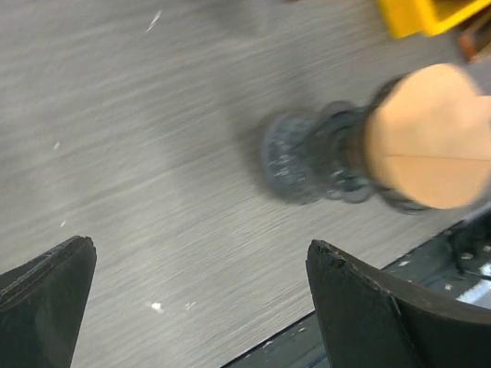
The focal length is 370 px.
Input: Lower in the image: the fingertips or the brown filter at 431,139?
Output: the fingertips
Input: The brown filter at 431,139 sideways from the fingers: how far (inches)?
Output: right: 6.3
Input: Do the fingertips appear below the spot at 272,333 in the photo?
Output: no
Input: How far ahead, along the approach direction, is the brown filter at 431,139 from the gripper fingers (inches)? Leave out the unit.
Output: 4.3
